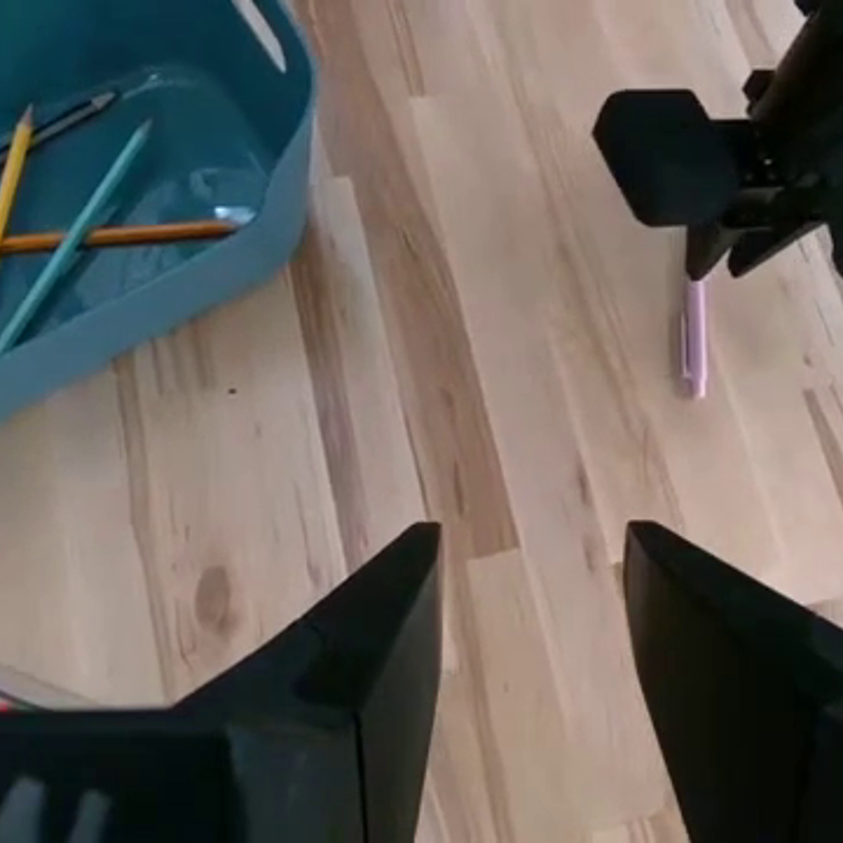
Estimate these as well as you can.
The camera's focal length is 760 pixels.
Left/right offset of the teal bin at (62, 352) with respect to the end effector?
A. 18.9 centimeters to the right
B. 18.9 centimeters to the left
B.
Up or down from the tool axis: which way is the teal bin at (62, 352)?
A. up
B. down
B.
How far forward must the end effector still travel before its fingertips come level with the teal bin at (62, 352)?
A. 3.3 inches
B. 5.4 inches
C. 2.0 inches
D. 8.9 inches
D.
